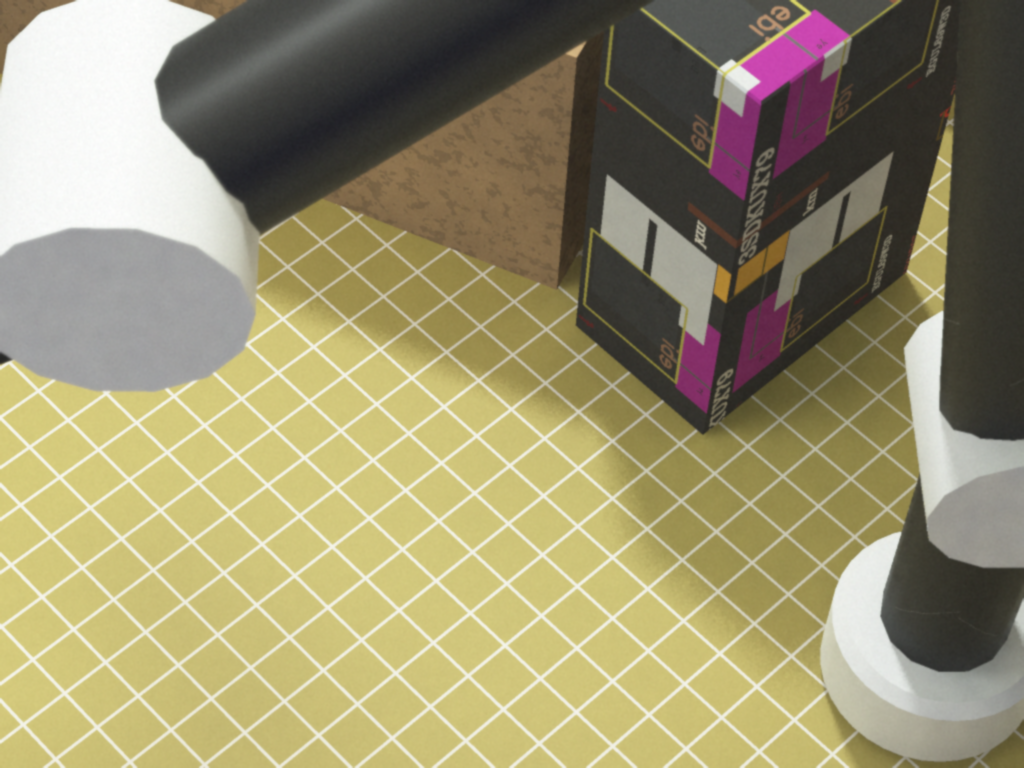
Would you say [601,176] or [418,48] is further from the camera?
[601,176]

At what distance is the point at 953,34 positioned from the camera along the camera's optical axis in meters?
0.793

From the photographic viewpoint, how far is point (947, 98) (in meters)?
0.824

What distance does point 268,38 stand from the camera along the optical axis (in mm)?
469

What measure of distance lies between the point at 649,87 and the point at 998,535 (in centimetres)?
17.4

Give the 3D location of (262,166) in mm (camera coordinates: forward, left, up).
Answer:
(471, 46, 40)

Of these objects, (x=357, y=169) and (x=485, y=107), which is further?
(x=485, y=107)

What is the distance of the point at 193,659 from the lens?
804 millimetres

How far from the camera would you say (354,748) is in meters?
0.788

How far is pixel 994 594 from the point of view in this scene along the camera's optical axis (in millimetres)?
734

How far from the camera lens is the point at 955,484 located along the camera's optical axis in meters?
0.672

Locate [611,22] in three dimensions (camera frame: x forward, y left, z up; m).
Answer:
(0.481, -0.019, 0.068)

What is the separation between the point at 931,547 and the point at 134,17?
13.08 inches

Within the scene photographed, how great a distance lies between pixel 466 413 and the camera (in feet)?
2.829

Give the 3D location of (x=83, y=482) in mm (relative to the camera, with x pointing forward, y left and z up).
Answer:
(841, 142, -33)

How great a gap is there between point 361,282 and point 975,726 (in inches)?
10.53

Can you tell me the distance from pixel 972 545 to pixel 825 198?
0.497 feet

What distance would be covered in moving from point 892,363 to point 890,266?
0.034m

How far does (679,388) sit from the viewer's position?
853 millimetres

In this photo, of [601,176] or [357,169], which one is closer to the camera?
[357,169]

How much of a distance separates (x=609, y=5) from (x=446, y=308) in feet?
1.372
